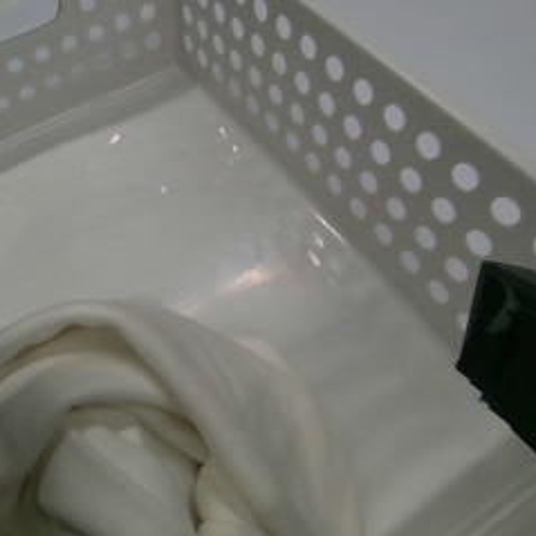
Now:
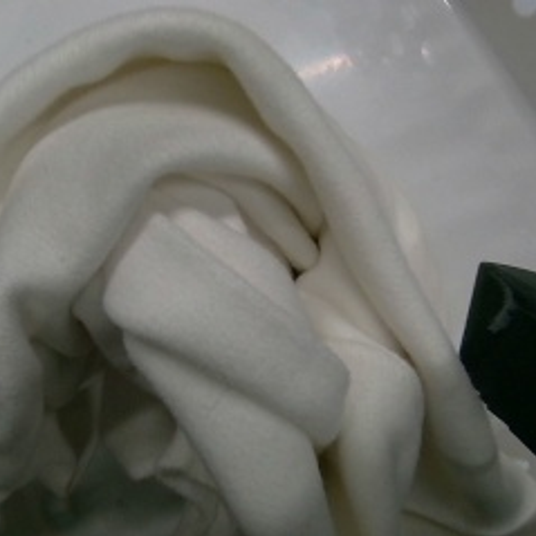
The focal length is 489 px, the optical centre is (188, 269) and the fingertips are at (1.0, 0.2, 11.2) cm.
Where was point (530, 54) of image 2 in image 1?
[398, 269]
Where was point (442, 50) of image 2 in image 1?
[344, 265]
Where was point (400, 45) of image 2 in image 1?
[317, 259]
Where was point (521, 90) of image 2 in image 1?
[402, 293]
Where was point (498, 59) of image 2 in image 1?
[382, 270]
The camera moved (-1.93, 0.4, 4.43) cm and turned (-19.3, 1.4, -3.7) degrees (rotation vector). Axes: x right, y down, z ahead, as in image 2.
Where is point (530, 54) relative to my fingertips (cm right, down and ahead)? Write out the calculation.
Same point in image 1: (398, 269)
Lens distortion: small
Without the rotation = (398, 269) rotated by (19.3, -1.4, 3.7) degrees = (400, 113)
Parallax in x = 400 - 530 = -130 px
Pixels from centre = 400 - 188 = 212 px
Depth = (focal length * move right - pixels from centre * move ahead) / parallax = (489 * (-1.93) - 212 * 4.43) / (-130) = (-943.77 - 939.16) / (-130) = -1882.93 / (-130) = 14.5 cm
Right of the camera: about 10.3 cm
Down from the camera: about -6.5 cm
Offset = (right, down, depth) - fingertips = (10.3, -6.5, 14.5) - (1.0, 0.2, 11.2) = (9.3, -6.7, 3.3) cm
Would closing now pinch that exact spot? no
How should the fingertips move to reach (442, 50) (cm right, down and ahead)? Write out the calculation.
Same point in image 1: (344, 265)
Lens distortion: small
Without the rotation = (344, 265) rotated by (19.3, -1.4, 3.7) degrees = (345, 105)
Parallax in x = 345 - 442 = -97 px
Pixels from centre = 345 - 188 = 157 px
Depth = (focal length * move right - pixels from centre * move ahead) / parallax = (489 * (-1.93) - 157 * 4.43) / (-97) = (-943.77 - 695.51) / (-97) = -1639.28 / (-97) = 16.9 cm
Right of the camera: about 8.9 cm
Down from the camera: about -7.7 cm
Offset = (right, down, depth) - fingertips = (8.9, -7.7, 16.9) - (1.0, 0.2, 11.2) = (7.9, -7.9, 5.7) cm
Would closing now pinch that exact spot? no
